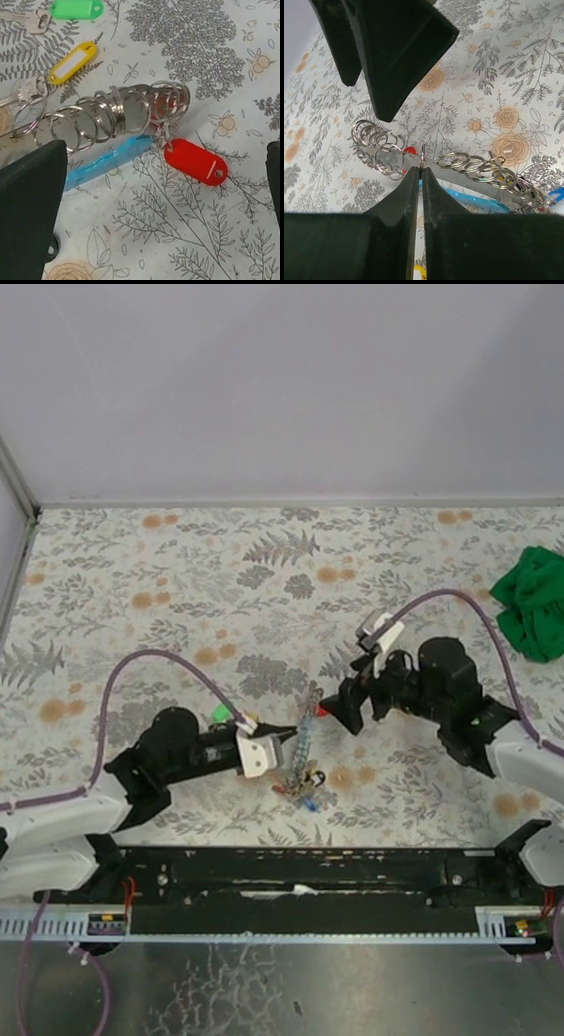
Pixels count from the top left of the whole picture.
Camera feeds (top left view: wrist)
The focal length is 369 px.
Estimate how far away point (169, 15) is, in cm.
31.8
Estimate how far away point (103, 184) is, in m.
0.271
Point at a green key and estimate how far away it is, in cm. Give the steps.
Position in the image: (77, 8)
Edges: (50, 8), (103, 8)
Size in pixels = 103 - 50 = 53 px
Physical size ≈ 4.8 cm
Depth = focal length × physical size / size in pixels = 369 × 4.8 / 53 = 33.4 cm
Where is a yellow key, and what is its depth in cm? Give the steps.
Position in the image: (72, 63)
Edges: (48, 82), (96, 44)
Size in pixels = √((96 - 48)² + (82 - 44)²) = 61 px
Physical size ≈ 5.0 cm
Depth = focal length × physical size / size in pixels = 369 × 5.0 / 61 = 30.2 cm
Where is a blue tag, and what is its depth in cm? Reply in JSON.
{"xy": [103, 162], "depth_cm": 26.9}
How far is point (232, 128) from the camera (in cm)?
27.7
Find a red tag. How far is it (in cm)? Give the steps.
Position in the image: (195, 161)
Edges: (164, 146), (227, 178)
Size in pixels = √((227 - 164)² + (178 - 146)²) = 71 px
Physical size ≈ 5.0 cm
Depth = focal length × physical size / size in pixels = 369 × 5.0 / 71 = 26.0 cm
